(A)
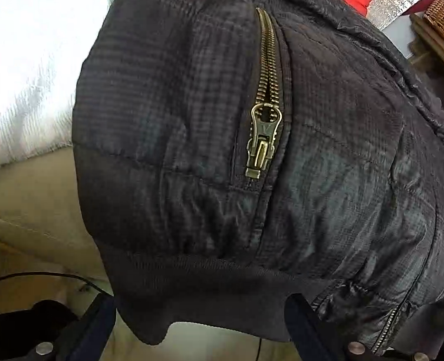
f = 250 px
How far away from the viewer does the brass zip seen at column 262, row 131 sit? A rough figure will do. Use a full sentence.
The picture puts the brass zip seen at column 262, row 131 at a depth of 16 centimeters.
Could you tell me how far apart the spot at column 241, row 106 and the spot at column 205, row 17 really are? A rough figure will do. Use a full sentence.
From the spot at column 241, row 106 to the spot at column 205, row 17 it is 8 centimeters.
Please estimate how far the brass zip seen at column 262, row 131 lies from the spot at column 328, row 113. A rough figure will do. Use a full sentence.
The brass zip seen at column 262, row 131 and the spot at column 328, row 113 are 6 centimeters apart.
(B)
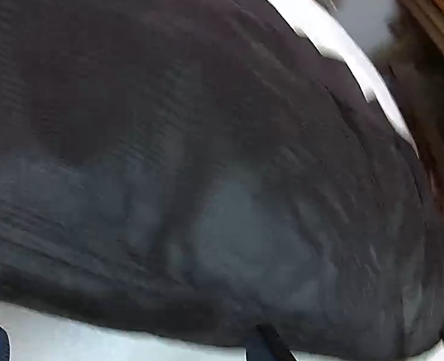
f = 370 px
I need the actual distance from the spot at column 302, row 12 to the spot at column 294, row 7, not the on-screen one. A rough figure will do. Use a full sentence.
The distance of the spot at column 302, row 12 from the spot at column 294, row 7 is about 2 centimeters.
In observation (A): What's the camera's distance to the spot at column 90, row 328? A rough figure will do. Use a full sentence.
From the lens, the spot at column 90, row 328 is about 7 centimeters away.
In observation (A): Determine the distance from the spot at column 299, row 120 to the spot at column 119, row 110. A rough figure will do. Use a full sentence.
The 3D distance between the spot at column 299, row 120 and the spot at column 119, row 110 comes to 12 centimeters.
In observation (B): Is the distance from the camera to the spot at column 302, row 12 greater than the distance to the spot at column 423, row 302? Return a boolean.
True
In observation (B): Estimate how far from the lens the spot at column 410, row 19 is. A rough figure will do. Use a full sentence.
The picture puts the spot at column 410, row 19 at a depth of 103 centimeters.
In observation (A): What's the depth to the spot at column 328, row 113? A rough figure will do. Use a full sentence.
The spot at column 328, row 113 sits 17 centimeters from the camera.
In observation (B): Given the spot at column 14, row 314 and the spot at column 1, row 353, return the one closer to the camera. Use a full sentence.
Depth-wise, of the spot at column 14, row 314 and the spot at column 1, row 353, the nearer is the spot at column 1, row 353.
